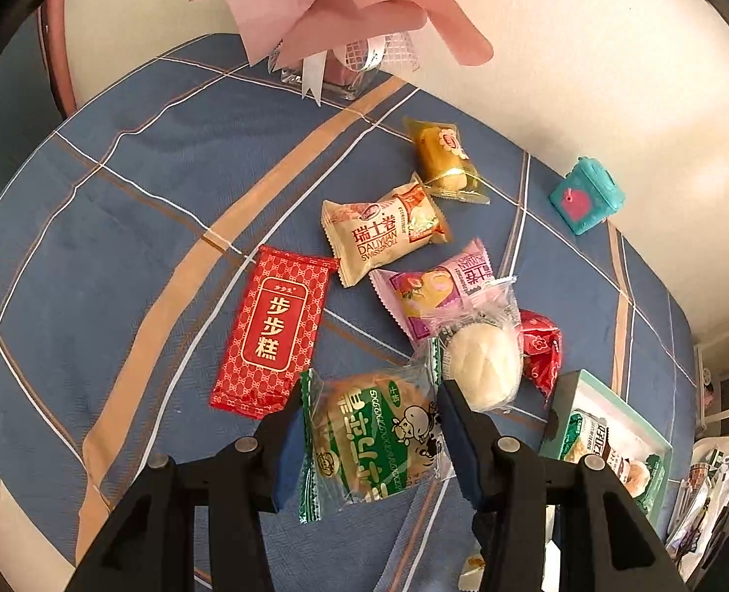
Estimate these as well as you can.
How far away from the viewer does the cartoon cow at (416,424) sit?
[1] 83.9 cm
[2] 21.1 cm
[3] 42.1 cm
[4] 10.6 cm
4

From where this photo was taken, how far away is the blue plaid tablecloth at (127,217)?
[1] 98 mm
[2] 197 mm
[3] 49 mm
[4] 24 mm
2

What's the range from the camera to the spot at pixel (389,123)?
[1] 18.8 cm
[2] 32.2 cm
2

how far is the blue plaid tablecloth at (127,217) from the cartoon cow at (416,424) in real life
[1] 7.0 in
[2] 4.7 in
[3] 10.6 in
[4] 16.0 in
3

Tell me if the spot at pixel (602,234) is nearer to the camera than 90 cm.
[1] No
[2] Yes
2

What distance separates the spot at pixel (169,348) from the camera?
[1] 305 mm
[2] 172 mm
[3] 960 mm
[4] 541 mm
2

